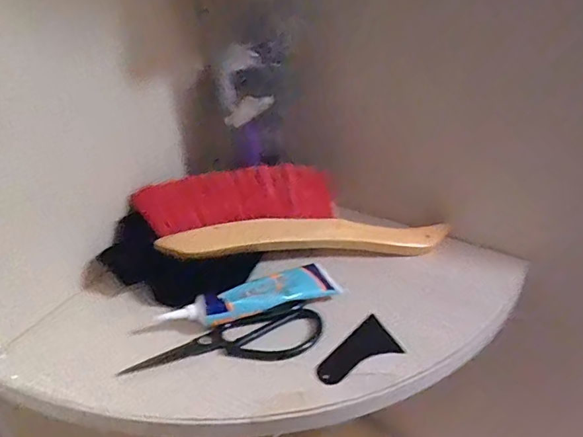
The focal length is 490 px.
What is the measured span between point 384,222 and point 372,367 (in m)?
0.247

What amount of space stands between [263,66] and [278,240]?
0.194 meters

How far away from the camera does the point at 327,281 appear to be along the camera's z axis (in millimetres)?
530

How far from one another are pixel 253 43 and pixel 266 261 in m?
0.244

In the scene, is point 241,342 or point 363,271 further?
point 363,271

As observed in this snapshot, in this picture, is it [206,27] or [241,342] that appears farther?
[206,27]

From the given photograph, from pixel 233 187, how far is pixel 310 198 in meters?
0.093

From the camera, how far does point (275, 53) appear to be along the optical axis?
525 mm

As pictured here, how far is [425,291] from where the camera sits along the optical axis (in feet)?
1.778

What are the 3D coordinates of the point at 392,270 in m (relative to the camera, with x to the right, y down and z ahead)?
(0.115, 0.060, 0.561)

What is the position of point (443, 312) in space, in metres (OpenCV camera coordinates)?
(0.163, 0.101, 0.524)

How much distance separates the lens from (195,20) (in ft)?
1.772

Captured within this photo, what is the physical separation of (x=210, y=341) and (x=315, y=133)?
1.044 feet

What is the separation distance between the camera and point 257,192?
22.53 inches

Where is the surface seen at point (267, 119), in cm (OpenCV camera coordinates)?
(-2.9, -11.7, 57.6)

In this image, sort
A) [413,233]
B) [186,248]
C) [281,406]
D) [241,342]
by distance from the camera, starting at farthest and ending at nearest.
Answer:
1. [413,233]
2. [186,248]
3. [241,342]
4. [281,406]

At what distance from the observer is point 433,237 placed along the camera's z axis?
1.933 feet

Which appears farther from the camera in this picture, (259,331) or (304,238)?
(304,238)

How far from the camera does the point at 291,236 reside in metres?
0.558

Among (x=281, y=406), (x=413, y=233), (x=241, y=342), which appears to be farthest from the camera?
(x=413, y=233)

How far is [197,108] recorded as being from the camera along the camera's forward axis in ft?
1.904

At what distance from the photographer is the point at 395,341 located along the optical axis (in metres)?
0.481

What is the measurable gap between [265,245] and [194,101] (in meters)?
0.192
